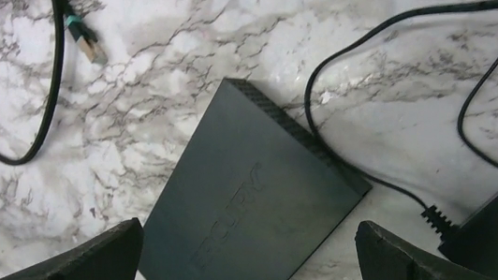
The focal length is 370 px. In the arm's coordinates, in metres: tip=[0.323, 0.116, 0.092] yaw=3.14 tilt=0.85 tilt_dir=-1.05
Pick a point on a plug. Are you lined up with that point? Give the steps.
Plug: at (88, 46)
Going straight down, the gripper lands at: (301, 204)
Gap right in the picture ≈ -0.176 m
Gap up in the picture ≈ 0.103 m
Picture right, in the arm's axes = (cos(yaw), sin(yaw)) = (cos(3.14), sin(3.14)) = (-1.000, 0.002)
Picture up, in the arm's axes = (-sin(yaw), cos(yaw)) = (-0.002, -1.000)
Move = gap right × picture right + gap up × picture up = -0.176 × (-1.000, 0.002) + 0.103 × (-0.002, -1.000) = (0.176, -0.103) m
Target = tip + move = (0.323, 0.116) + (0.176, -0.103) = (0.499, 0.013) m
Distance to move = √(0.176² + (-0.103)²) = 0.204 m
Lined up (within 0.02 m)? 0.204 ≥ 0.02, so no
